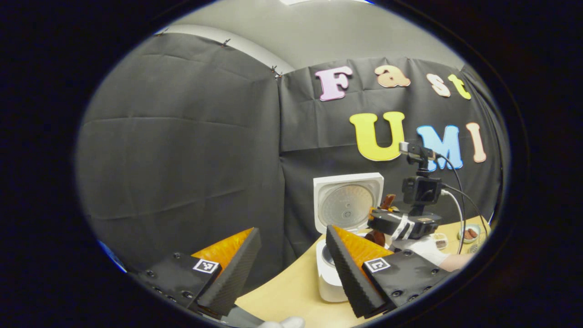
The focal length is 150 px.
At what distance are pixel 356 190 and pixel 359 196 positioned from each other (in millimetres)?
29

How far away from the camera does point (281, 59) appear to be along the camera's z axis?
2.200 metres

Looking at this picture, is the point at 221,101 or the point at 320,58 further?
the point at 320,58

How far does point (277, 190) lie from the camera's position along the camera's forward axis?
103.4cm

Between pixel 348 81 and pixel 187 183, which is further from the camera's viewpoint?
pixel 348 81

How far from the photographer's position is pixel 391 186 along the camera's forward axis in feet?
2.447

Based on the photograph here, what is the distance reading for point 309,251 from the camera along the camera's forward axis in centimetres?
56.2

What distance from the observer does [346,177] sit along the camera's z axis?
482 mm

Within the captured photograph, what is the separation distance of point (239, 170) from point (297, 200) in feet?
1.704

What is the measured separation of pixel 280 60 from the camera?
85.69 inches

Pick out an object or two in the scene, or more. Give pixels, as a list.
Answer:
- worktop (291, 291)

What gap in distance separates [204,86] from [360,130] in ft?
3.178

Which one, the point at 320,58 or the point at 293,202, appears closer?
the point at 293,202

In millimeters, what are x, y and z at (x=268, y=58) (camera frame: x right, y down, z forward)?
(-410, -2190, 1897)

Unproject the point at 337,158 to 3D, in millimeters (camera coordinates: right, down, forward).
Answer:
(298, -55, 920)

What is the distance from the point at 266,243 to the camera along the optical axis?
86.2 centimetres

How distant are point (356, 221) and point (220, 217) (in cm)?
63.8

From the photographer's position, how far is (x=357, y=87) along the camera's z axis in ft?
2.719
